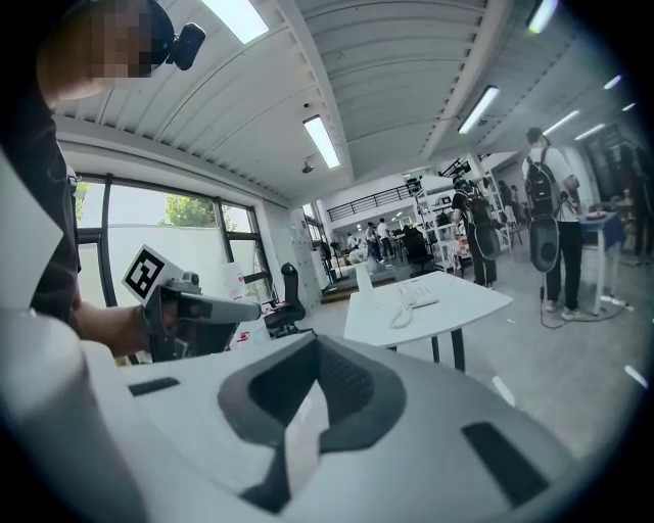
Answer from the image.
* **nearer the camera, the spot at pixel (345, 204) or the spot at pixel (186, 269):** The spot at pixel (186, 269)
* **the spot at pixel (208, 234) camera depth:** 2.08 m
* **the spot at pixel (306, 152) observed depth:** 2.30 m
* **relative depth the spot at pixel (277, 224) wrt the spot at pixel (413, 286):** 2.68 m
